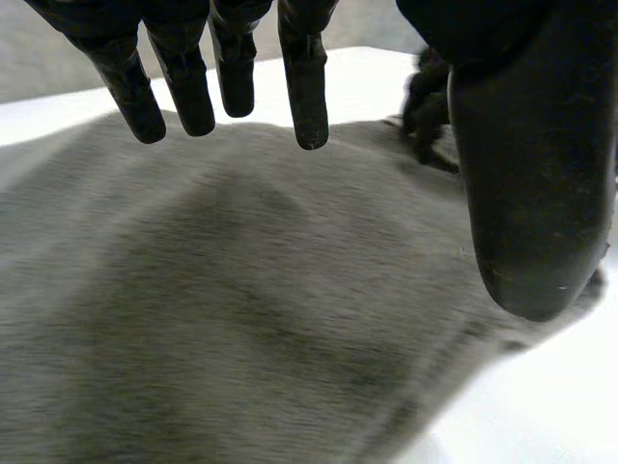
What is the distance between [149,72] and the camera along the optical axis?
0.632 m

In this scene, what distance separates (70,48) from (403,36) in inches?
31.45

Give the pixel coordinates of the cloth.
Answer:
(242, 308)

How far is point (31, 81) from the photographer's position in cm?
53.6

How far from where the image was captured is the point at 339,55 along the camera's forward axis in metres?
0.795

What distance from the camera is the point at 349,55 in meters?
0.792

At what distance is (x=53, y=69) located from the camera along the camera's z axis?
0.547 metres

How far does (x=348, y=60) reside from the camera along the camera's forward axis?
2.460 feet

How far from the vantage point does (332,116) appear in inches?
18.05

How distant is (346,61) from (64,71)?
0.483m

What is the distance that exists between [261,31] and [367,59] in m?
0.216

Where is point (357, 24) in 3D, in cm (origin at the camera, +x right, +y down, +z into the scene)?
(11.3, -49.6, 88.7)

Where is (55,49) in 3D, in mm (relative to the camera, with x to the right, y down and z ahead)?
(-365, -266, 539)

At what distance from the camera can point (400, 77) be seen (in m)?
0.606
